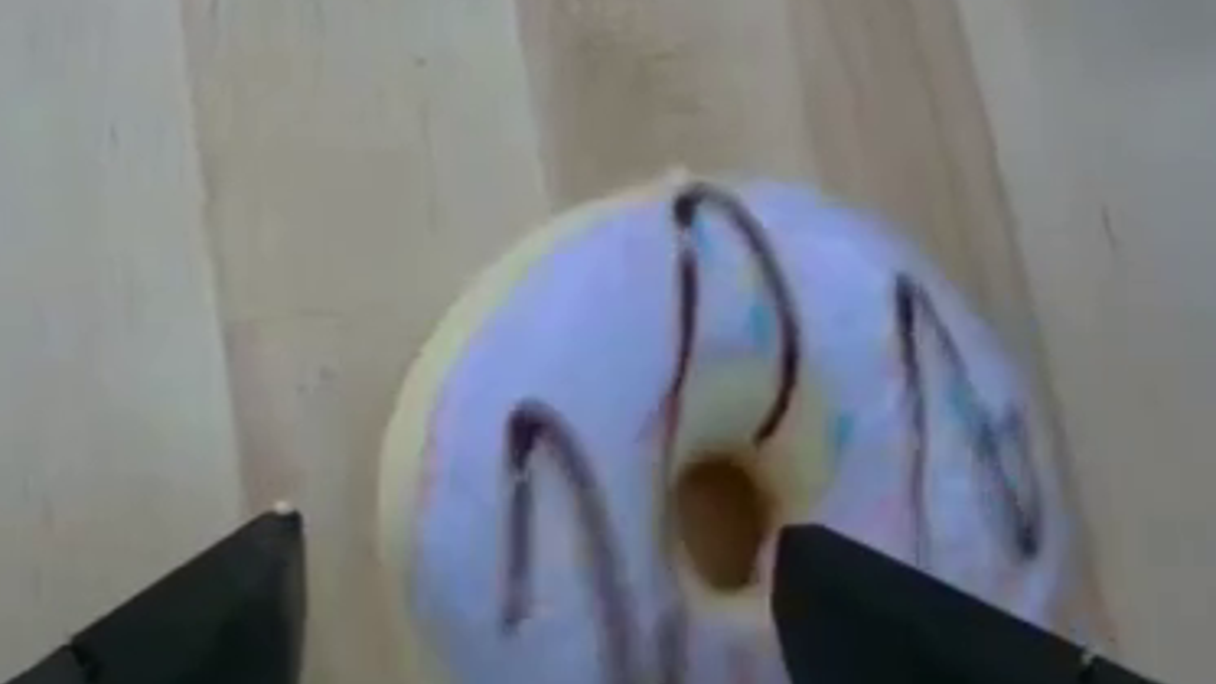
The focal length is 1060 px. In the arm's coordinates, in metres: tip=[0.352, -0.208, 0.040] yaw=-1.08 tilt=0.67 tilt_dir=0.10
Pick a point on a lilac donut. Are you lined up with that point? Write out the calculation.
Lilac donut: at (728, 532)
Where the gripper would land if lowered straight down: (557, 564)
Error right in the image ≈ 0.022 m
Error up in the image ≈ 0.004 m
Image right, in the arm's axes = (cos(yaw), sin(yaw)) = (cos(-1.08), sin(-1.08)) = (0.471, -0.882)
Image up, in the arm's axes = (-sin(yaw), cos(yaw)) = (0.882, 0.471)
Move = error right × image right + error up × image up = 0.022 × (0.471, -0.882) + 0.004 × (0.882, 0.471) = (0.014, -0.018) m
New position = tip + move = (0.352, -0.208) + (0.014, -0.018) = (0.366, -0.226) m
Distance to move = √(0.014² + (-0.018)²) = 0.023 m
Lined up (within 0.02 m)? 0.023 ≥ 0.02, so no
